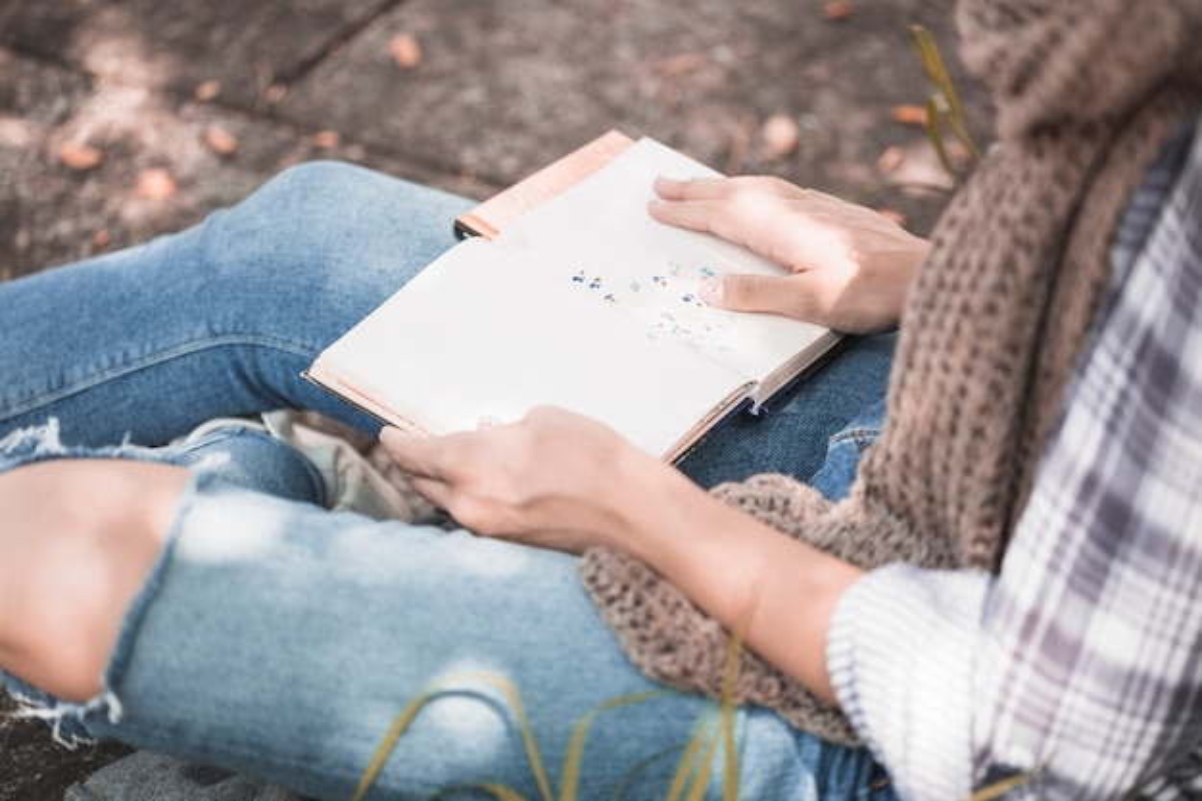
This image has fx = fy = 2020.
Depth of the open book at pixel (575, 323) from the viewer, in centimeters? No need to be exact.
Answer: ~112 cm
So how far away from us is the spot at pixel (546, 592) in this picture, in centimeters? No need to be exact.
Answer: ~98 cm
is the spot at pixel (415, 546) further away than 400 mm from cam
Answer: yes
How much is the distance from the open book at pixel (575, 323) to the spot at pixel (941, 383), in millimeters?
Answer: ~251 mm
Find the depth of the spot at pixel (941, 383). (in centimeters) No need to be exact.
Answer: ~94 cm
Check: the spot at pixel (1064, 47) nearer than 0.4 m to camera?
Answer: no
